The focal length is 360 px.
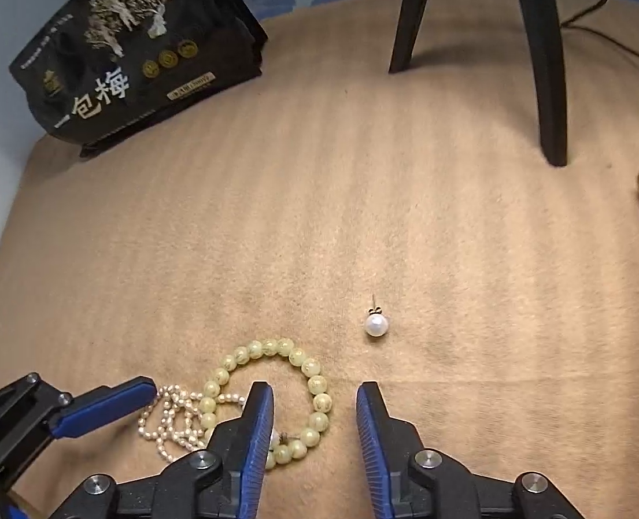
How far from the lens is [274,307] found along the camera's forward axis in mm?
157

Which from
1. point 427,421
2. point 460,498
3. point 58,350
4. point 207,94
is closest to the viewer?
point 460,498

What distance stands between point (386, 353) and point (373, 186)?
80 mm

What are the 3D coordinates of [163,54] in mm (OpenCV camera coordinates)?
(-121, -168, 230)

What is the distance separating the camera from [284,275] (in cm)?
16.3

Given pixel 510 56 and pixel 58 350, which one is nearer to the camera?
pixel 510 56

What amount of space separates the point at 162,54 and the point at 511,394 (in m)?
0.313

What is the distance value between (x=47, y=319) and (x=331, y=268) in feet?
0.822

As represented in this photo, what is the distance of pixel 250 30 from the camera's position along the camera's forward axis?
0.840 feet

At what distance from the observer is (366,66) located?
21.6cm

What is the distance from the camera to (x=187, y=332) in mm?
169

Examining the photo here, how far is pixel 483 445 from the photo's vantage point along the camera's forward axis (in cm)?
10.2

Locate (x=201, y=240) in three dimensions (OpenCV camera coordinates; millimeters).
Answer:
(-67, -12, 194)

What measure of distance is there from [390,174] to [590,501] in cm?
16.6

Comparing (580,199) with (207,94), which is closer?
(580,199)

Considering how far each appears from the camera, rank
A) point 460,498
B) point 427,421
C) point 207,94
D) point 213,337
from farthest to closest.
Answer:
1. point 207,94
2. point 213,337
3. point 427,421
4. point 460,498

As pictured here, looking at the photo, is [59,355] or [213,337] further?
[59,355]

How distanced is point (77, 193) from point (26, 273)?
10.4 cm

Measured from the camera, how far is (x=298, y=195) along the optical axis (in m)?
0.182

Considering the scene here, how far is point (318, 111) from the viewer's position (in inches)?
8.22

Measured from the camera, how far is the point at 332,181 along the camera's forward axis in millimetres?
178

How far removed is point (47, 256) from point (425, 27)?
388mm

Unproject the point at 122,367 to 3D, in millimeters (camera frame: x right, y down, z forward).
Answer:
(-115, 60, 177)
